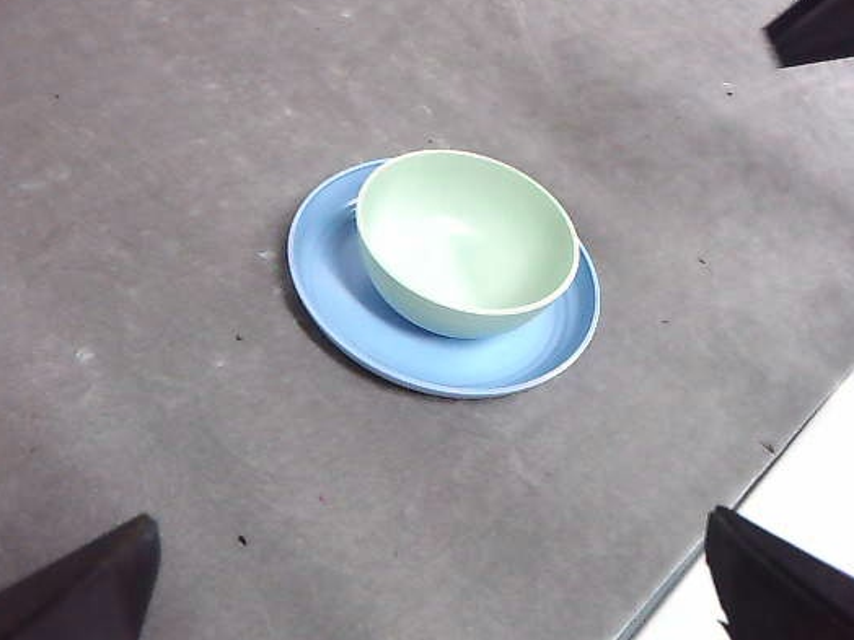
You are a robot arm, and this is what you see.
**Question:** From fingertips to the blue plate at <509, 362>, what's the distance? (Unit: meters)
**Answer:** Close to 0.333 m.

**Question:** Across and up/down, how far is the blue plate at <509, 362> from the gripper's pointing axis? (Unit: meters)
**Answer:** Go 0.044 m right and 0.092 m down.

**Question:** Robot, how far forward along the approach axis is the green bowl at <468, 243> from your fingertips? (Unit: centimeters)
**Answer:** The green bowl at <468, 243> is 40.0 cm ahead.

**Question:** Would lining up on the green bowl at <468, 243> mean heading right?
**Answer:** Yes

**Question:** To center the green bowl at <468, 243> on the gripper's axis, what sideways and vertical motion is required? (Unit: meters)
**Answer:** Move 0.021 m right and 0.036 m down.

